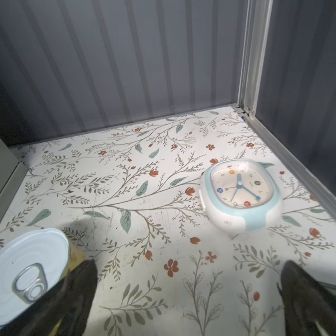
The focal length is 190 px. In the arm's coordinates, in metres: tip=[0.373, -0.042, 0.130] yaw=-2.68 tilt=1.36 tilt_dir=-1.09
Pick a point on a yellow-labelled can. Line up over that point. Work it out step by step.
Yellow-labelled can: at (20, 276)
Spot straight below the gripper: (194, 334)
Error right in the picture ≈ -0.143 m
Error up in the picture ≈ 0.027 m
Picture right, in the arm's axes = (cos(yaw), sin(yaw)) = (cos(-2.68), sin(-2.68)) = (-0.895, -0.445)
Picture up, in the arm's axes = (-sin(yaw), cos(yaw)) = (0.445, -0.895)
Move = error right * picture right + error up * picture up = -0.143 * (-0.895, -0.445) + 0.027 * (0.445, -0.895) = (0.140, 0.039) m
Target = tip + move = (0.373, -0.042) + (0.140, 0.039) = (0.513, -0.003) m
Length of the move = sqrt(0.140^2 + 0.039^2) = 0.145 m
Already lined up (within 0.02 m)? 0.145 >= 0.02, so no
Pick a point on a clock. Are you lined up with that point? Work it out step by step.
Clock: at (242, 191)
Spot straight below the gripper: (194, 334)
Error right in the picture ≈ 0.066 m
Error up in the picture ≈ 0.127 m
Picture right, in the arm's axes = (cos(yaw), sin(yaw)) = (cos(-2.68), sin(-2.68)) = (-0.895, -0.445)
Picture up, in the arm's axes = (-sin(yaw), cos(yaw)) = (0.445, -0.895)
Move = error right * picture right + error up * picture up = 0.066 * (-0.895, -0.445) + 0.127 * (0.445, -0.895) = (-0.003, -0.143) m
Target = tip + move = (0.373, -0.042) + (-0.003, -0.143) = (0.370, -0.185) m
Length of the move = sqrt((-0.003)^2 + (-0.143)^2) = 0.143 m
Lined up (within 0.02 m)? 0.143 >= 0.02, so no
